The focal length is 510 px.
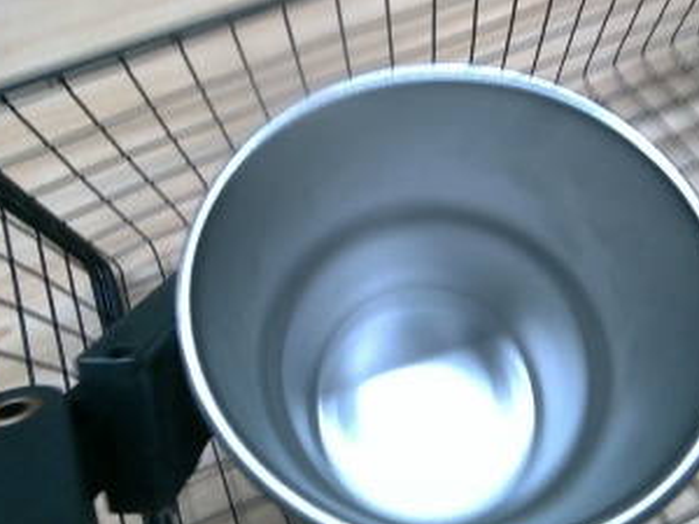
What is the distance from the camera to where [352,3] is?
0.22m

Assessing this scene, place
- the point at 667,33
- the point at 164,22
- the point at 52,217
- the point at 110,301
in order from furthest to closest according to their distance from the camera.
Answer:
the point at 164,22 → the point at 667,33 → the point at 110,301 → the point at 52,217

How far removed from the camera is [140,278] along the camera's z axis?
0.17 meters

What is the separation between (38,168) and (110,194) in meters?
0.04

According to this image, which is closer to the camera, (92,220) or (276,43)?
(92,220)

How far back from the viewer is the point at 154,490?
7.1cm

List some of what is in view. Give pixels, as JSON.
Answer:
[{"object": "shiny steel cup", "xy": [441, 432]}]

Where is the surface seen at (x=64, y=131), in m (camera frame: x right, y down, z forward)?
(-0.113, -0.052, 0.209)

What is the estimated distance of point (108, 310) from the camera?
168 millimetres

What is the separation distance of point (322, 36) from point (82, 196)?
11.5cm

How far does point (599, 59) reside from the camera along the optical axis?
0.624ft

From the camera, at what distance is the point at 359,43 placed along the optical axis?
21.0cm

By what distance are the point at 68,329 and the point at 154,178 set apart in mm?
64

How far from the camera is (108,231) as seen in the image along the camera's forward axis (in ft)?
0.60

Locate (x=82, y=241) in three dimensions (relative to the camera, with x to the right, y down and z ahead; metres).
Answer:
(-0.081, -0.006, 0.160)

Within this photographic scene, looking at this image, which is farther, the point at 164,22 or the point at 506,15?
the point at 164,22

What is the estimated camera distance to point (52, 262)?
18.2cm

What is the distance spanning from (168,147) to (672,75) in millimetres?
195
